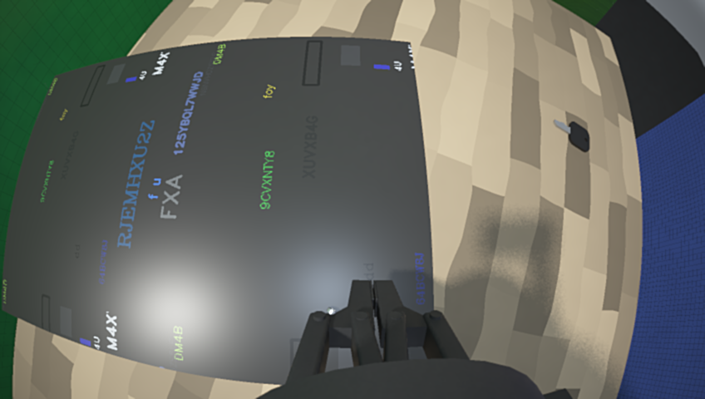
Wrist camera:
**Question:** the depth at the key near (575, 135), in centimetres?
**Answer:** 21.8cm

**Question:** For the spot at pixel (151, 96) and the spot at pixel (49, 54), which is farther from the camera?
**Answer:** the spot at pixel (49, 54)

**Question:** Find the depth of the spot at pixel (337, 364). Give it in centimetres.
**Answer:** 16.1cm

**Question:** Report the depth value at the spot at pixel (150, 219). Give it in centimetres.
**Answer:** 17.6cm

